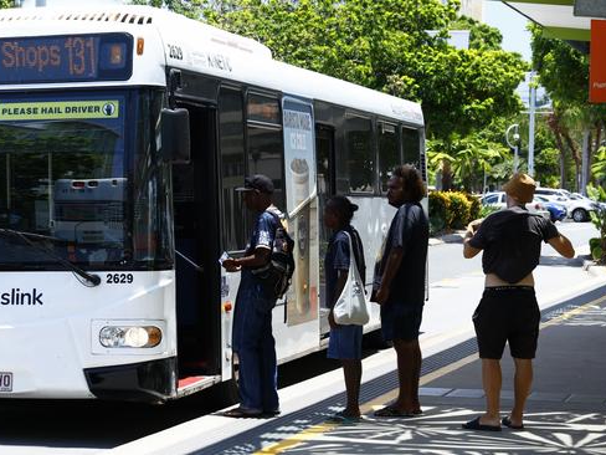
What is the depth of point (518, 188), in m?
9.430
